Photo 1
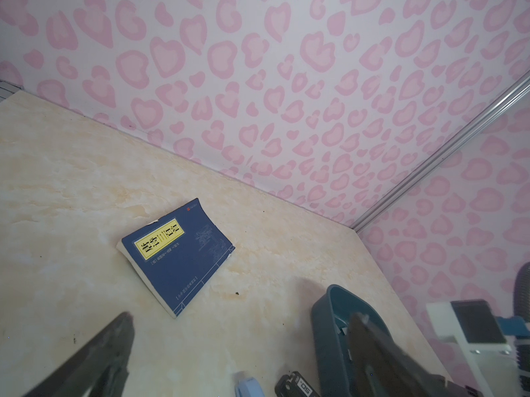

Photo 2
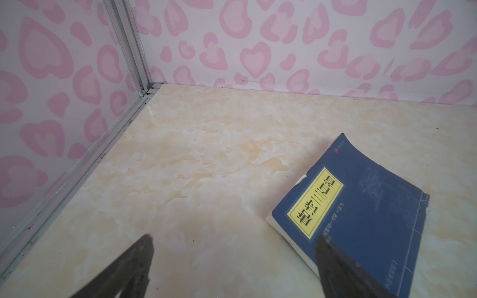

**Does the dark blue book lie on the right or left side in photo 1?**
Left.

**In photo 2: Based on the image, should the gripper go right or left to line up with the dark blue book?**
Right.

